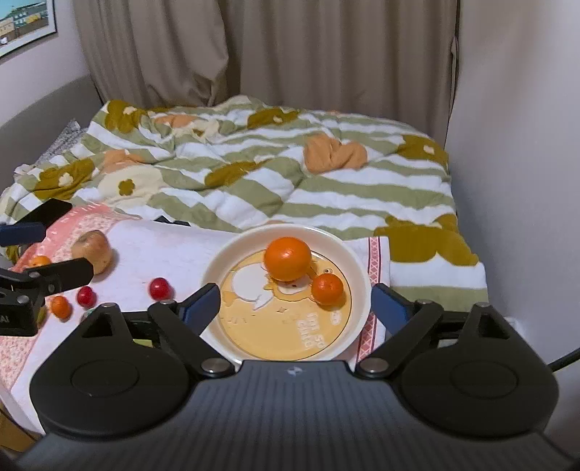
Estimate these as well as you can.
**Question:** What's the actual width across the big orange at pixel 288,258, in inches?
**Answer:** 2.3 inches

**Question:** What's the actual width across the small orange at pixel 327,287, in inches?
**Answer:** 1.4 inches

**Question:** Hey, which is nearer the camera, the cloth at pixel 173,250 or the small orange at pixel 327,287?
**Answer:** the small orange

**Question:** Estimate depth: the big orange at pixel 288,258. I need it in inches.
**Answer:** 12.3 inches

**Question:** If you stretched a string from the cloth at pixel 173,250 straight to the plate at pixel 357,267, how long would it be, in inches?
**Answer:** 10.5 inches

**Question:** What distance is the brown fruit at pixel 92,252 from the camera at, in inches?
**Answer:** 12.6 inches

